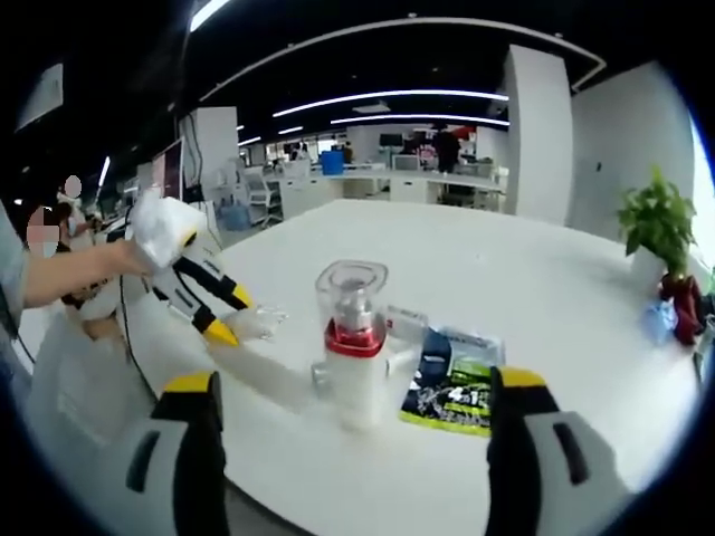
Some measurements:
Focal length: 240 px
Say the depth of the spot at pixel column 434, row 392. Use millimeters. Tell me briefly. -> Estimated at 219 mm.
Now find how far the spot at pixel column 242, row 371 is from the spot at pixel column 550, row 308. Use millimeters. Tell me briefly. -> Roughly 511 mm.
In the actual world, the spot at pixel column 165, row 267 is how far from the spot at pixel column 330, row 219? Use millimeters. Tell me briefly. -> 723 mm or so.
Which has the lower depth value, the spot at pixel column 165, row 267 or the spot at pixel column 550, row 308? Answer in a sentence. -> The spot at pixel column 165, row 267 is nearer the lens.
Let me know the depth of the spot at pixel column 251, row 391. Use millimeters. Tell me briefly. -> 232 mm.
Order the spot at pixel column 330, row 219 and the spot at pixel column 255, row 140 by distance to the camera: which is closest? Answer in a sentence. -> That would be the spot at pixel column 330, row 219.
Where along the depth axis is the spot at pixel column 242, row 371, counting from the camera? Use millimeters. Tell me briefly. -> Somewhere near 259 mm.
